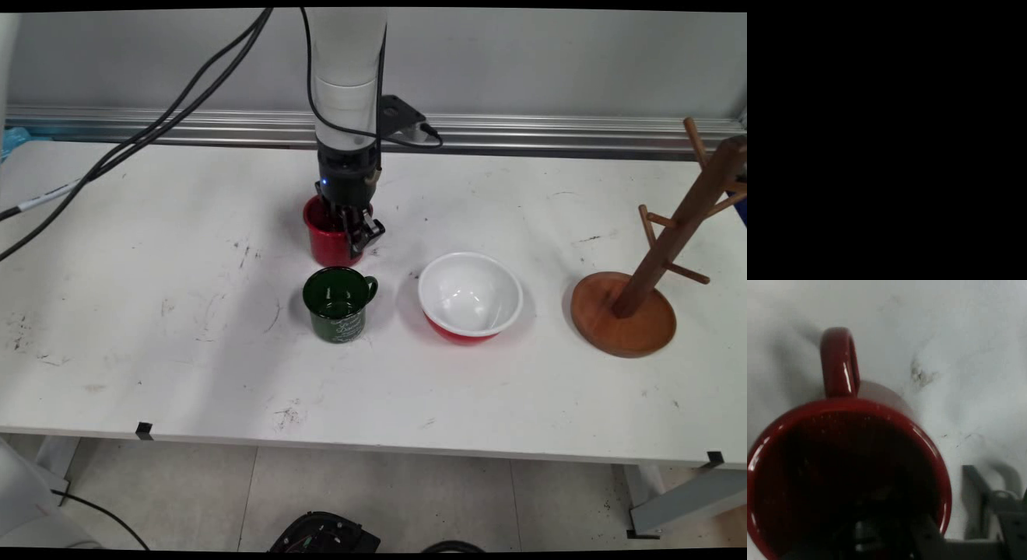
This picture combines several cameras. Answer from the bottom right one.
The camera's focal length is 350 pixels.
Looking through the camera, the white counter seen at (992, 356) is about 23 centimeters away.
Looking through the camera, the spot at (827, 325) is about 22 centimeters away.
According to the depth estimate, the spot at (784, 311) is 22 centimeters from the camera.
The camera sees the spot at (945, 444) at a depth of 25 centimeters.
